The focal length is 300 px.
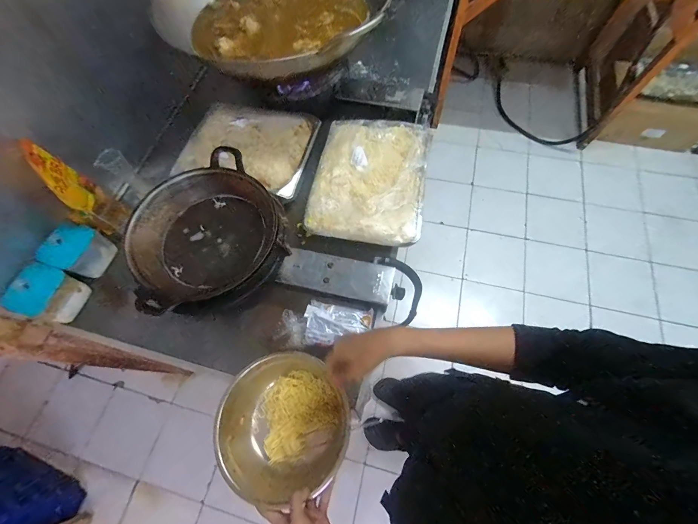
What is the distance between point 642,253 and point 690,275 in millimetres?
222

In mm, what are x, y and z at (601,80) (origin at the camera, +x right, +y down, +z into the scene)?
(1467, -1054, 1724)

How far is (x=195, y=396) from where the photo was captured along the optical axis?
1378 millimetres

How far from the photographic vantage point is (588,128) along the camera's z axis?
1944 millimetres

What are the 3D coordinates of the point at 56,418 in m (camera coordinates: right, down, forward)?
(-1.340, 0.716, 1.371)

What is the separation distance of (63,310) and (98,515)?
1148mm

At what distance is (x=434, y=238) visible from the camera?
1635 mm

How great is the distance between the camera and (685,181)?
1.690 metres

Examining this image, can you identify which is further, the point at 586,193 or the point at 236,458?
the point at 586,193

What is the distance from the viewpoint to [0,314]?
2.064ft

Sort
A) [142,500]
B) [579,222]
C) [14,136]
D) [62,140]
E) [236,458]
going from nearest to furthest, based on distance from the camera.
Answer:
[236,458]
[14,136]
[62,140]
[142,500]
[579,222]

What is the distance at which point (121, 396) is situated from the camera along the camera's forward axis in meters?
1.400

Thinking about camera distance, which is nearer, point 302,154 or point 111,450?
point 302,154

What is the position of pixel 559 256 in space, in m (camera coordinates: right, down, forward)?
(1.124, -0.032, 1.583)

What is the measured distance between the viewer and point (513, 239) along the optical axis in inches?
63.85

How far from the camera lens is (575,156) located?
5.863 feet

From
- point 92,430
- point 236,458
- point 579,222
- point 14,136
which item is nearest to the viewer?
point 236,458

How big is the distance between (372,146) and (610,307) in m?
1.476

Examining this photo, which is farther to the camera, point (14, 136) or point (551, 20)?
point (551, 20)

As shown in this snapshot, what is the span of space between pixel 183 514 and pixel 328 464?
3.631 ft

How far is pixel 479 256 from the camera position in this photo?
1664 mm

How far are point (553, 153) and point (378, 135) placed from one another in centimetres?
153.2

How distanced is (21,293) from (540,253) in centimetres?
196.2
